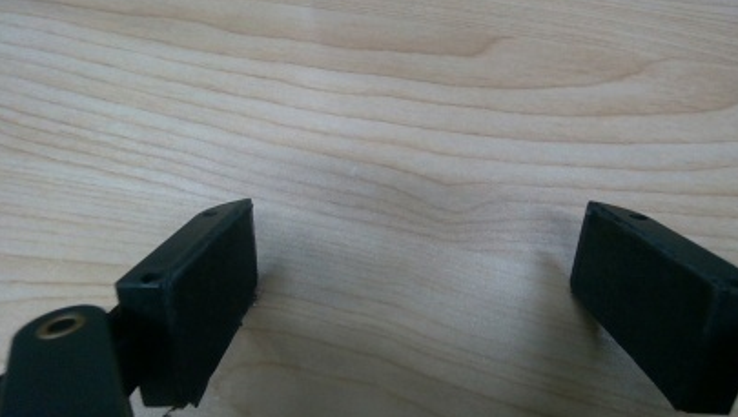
From the viewpoint of this photo, pixel <549, 314> is 0.096 metres away.
Weighing pixel <624, 106> against pixel <514, 339> for camera distance, the nearer is pixel <514, 339>.
Pixel <203, 101> appears at a camera distance of 0.130 metres.
